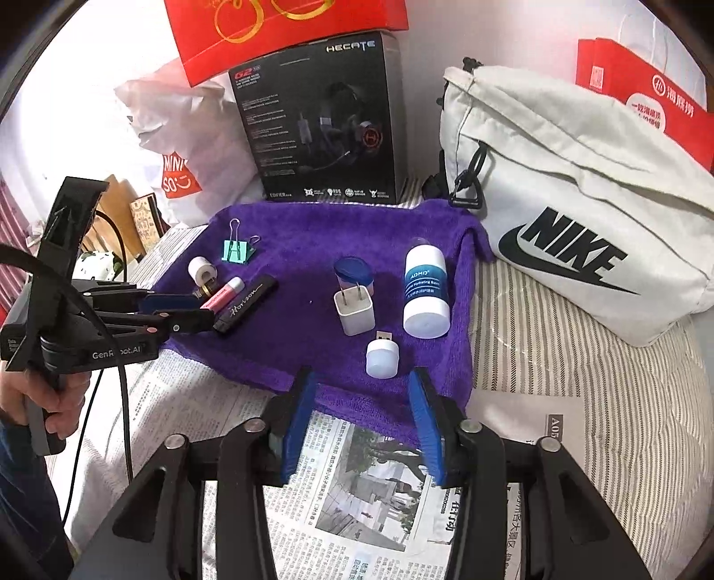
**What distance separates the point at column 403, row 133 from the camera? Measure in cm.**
32.6 cm.

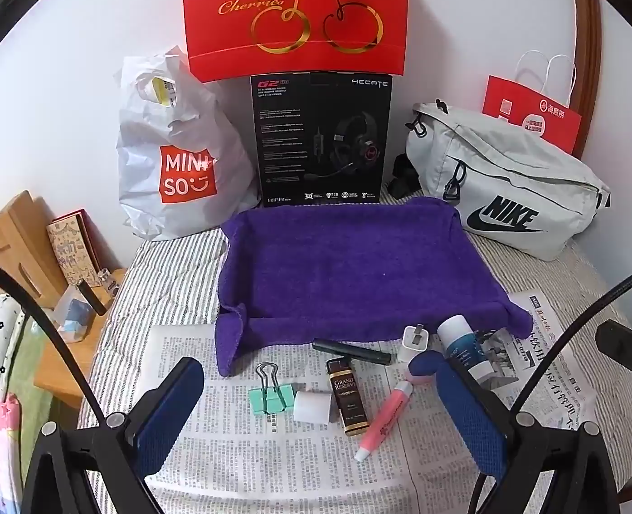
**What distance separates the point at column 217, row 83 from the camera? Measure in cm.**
38.5 cm.

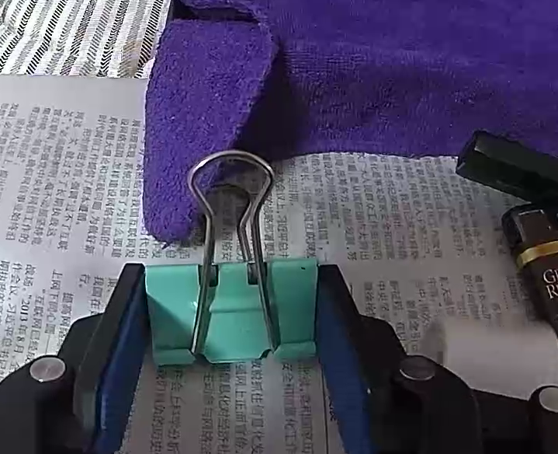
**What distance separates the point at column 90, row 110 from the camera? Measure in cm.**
15.1 cm.

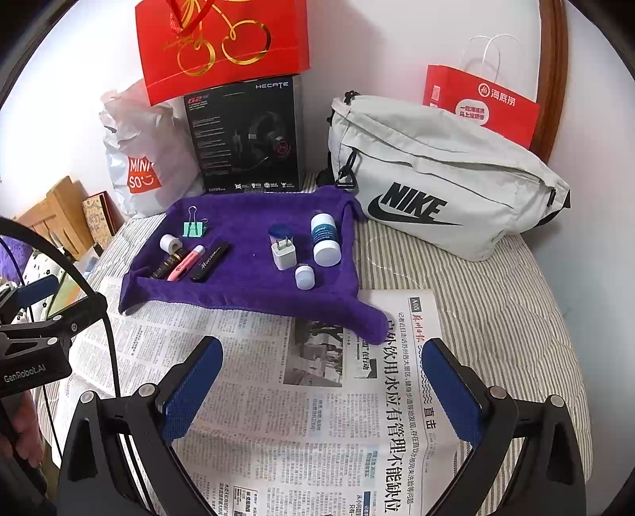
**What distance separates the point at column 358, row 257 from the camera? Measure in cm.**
34.9 cm.

